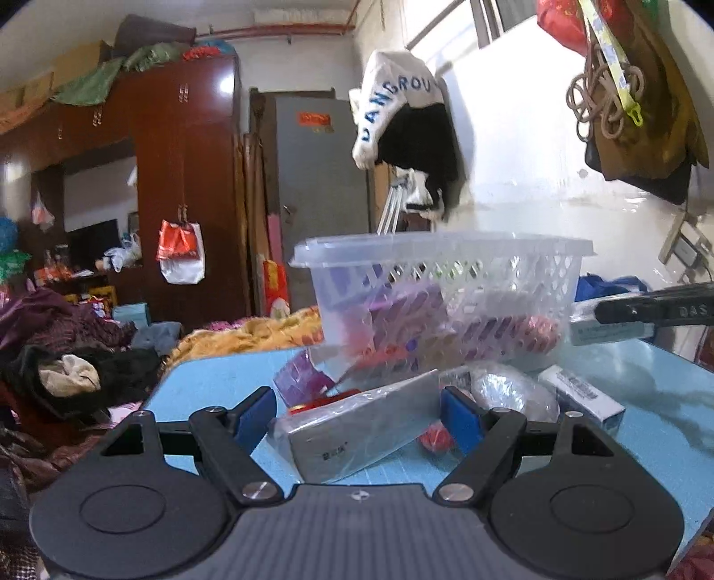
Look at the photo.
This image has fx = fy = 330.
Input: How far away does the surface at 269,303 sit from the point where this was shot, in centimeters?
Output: 259.6 centimeters
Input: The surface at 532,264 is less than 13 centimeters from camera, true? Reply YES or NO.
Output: NO
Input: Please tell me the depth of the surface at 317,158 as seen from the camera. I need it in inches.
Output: 100.9 inches
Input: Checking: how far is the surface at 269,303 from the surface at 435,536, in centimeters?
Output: 265.2 centimeters
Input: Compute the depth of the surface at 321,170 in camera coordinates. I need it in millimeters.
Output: 2600 millimeters
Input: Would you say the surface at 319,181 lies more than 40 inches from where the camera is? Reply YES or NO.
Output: YES
